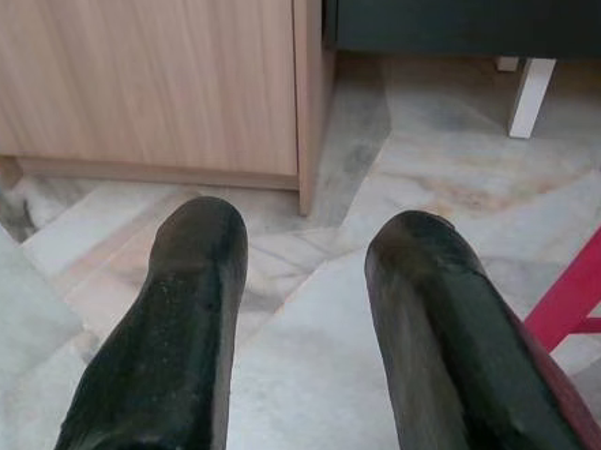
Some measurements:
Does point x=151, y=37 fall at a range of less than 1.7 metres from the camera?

Yes

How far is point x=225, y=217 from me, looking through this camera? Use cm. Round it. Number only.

10

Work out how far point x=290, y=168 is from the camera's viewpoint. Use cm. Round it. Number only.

86

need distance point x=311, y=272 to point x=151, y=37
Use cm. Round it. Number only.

41

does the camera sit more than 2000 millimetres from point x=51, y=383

No

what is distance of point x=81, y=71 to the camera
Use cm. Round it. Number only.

78

